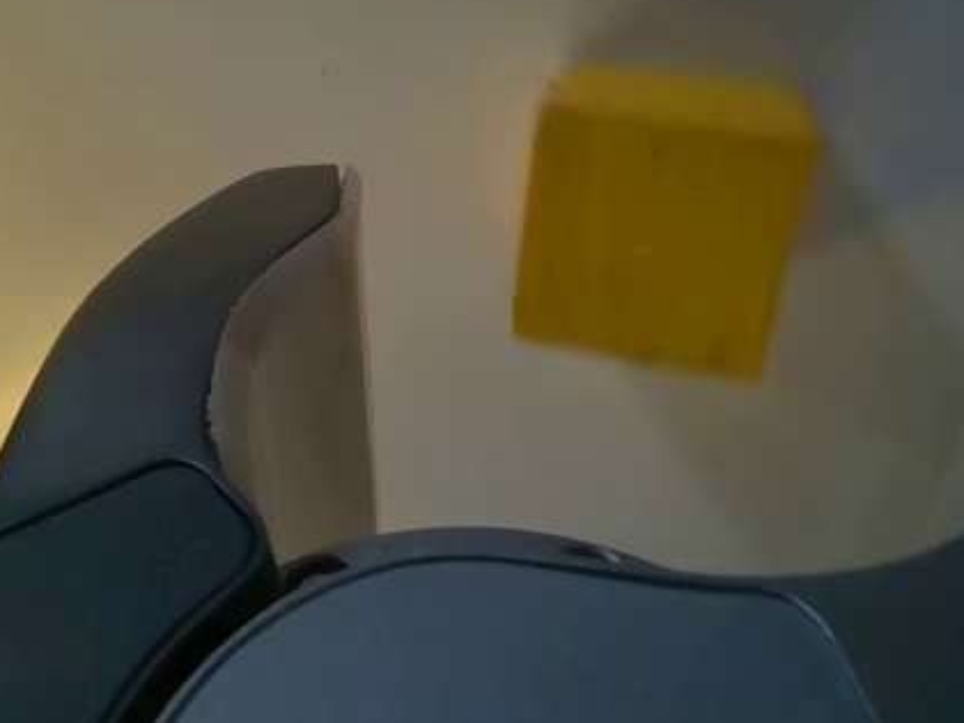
1. need width of the yellow cube at 666,191
No need to be exact. Write numbers in words.
four centimetres
